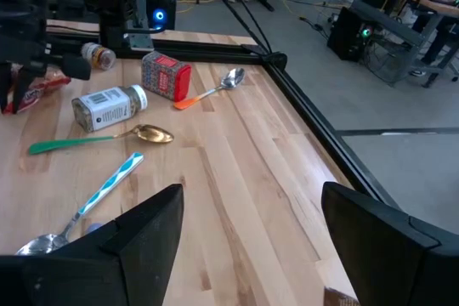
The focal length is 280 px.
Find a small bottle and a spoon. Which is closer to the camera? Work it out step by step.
Small bottle: pixel (104, 107), depth ≈ 42.0 cm
Spoon: pixel (233, 77), depth ≈ 60.1 cm
Depths: 42.0 < 60.1
Closer to the camera: small bottle
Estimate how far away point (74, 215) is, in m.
0.329
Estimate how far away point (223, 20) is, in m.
3.531
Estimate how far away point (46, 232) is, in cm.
30.7
